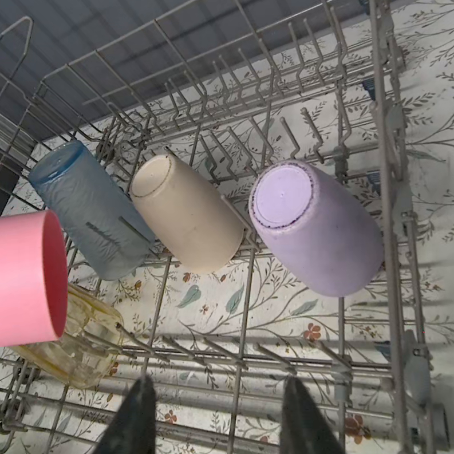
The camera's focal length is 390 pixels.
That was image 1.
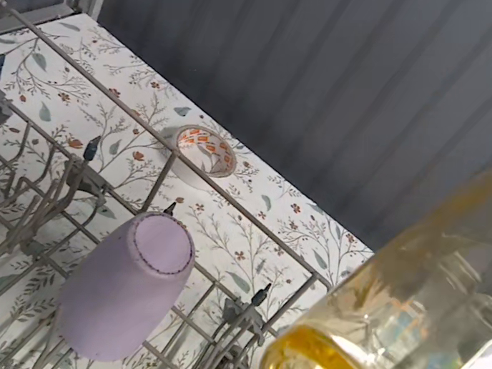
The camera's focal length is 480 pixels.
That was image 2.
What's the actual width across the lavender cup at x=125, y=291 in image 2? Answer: The estimated width of the lavender cup at x=125, y=291 in image 2 is 68 mm.
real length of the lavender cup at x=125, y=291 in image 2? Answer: Tip to tip, the lavender cup at x=125, y=291 in image 2 measures about 121 mm.
